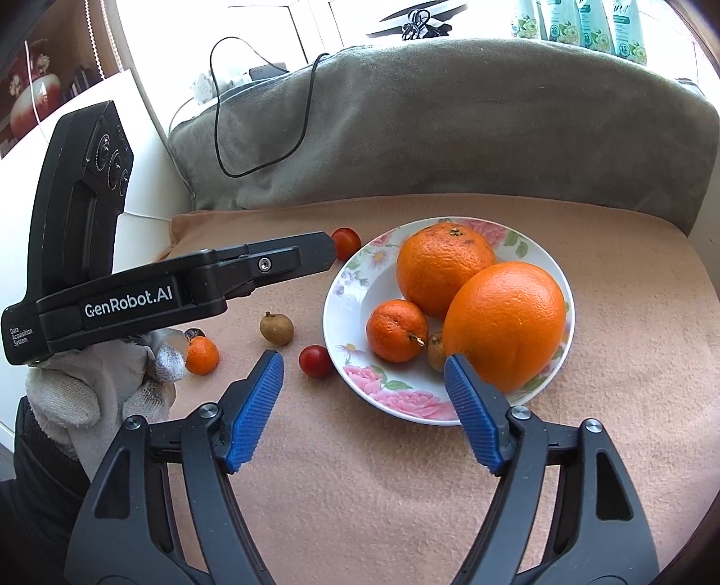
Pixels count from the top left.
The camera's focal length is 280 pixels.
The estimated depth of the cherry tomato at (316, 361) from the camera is 19 cm.
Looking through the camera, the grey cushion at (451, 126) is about 22 cm away.
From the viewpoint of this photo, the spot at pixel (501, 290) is 12 cm away.
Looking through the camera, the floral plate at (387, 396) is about 15 cm away.
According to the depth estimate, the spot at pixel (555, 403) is 13 cm from the camera.
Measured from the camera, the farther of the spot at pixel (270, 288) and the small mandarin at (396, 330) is the spot at pixel (270, 288).
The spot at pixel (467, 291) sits 13 cm from the camera.
